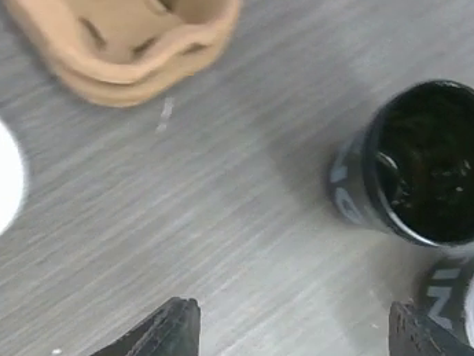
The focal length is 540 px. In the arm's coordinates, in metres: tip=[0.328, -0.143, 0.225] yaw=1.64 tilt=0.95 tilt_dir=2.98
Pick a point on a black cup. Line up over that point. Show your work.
Black cup: pixel (423, 178)
Where the gripper would land: (198, 284)
Gap right in the picture ≈ 0.144 m
Gap up in the picture ≈ 0.070 m
Picture right, in the arm's axes = (cos(yaw), sin(yaw)) = (cos(1.64), sin(1.64)) = (-0.069, 0.998)
Picture up, in the arm's axes = (-sin(yaw), cos(yaw)) = (-0.998, -0.069)
Move = gap right * picture right + gap up * picture up = 0.144 * (-0.069, 0.998) + 0.070 * (-0.998, -0.069) = (-0.080, 0.139) m
Target = tip + move = (0.328, -0.143) + (-0.080, 0.139) = (0.248, -0.004) m
Length of the move = sqrt((-0.080)^2 + 0.139^2) = 0.160 m
Lined up before moving (within 0.02 m)? 0.160 >= 0.02, so no
